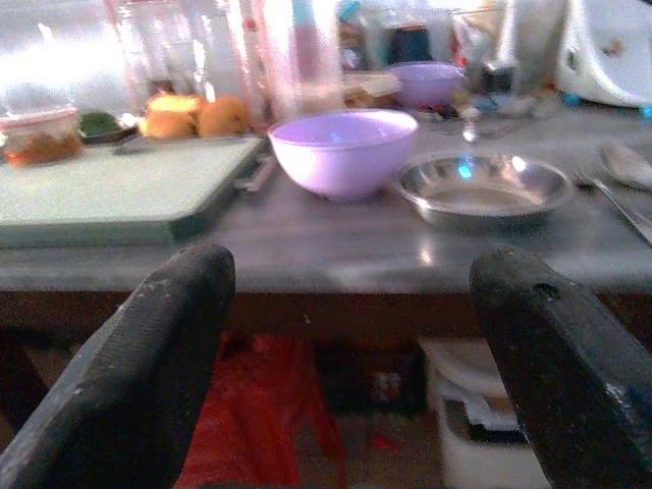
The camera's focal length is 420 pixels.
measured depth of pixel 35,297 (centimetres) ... 33.6
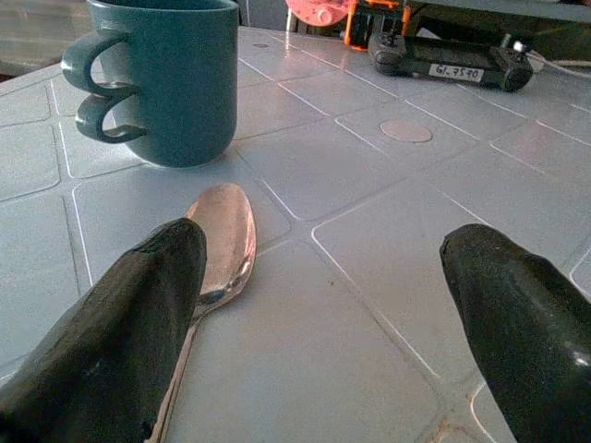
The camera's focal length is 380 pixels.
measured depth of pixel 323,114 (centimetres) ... 34.7
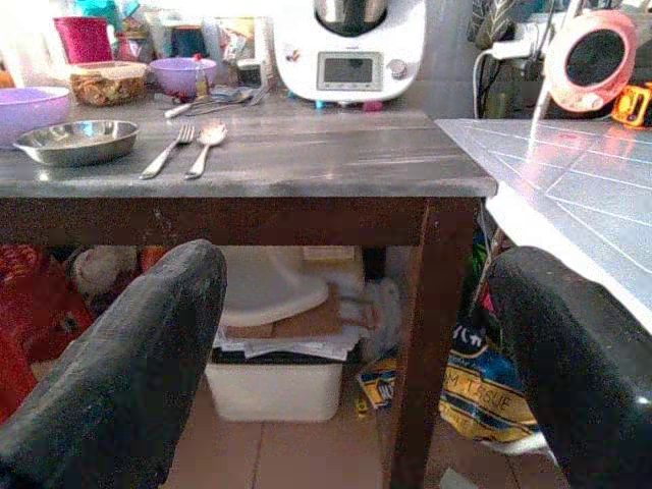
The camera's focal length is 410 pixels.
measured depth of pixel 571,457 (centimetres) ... 7.1
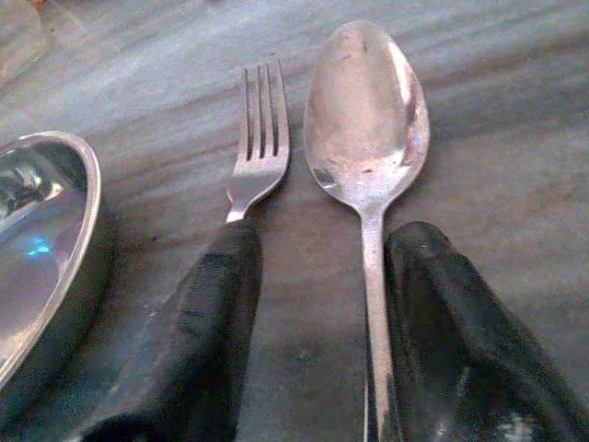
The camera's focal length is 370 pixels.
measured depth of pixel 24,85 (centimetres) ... 28.1
